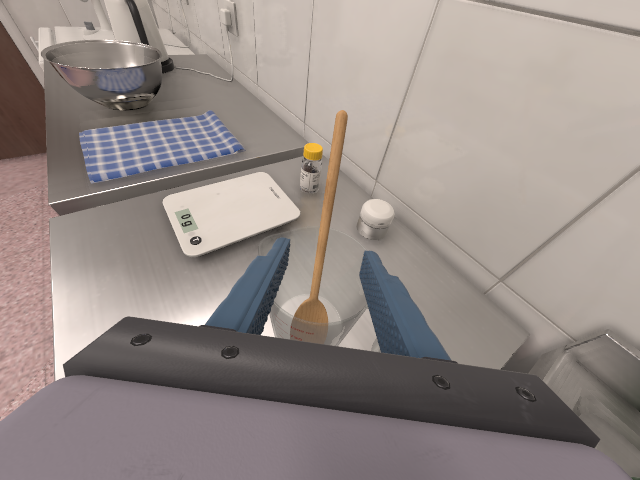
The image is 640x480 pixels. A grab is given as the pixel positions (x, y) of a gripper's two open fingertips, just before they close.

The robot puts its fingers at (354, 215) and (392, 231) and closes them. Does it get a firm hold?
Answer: Yes

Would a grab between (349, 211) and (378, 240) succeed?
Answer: No

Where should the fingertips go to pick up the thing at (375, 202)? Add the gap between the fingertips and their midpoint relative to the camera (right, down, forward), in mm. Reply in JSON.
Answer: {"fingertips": [[354, 212], [395, 227]], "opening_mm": 82, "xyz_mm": [106, -39, 481]}

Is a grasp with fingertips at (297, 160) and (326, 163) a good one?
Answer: Yes

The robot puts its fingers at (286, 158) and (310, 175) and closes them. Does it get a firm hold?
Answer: No

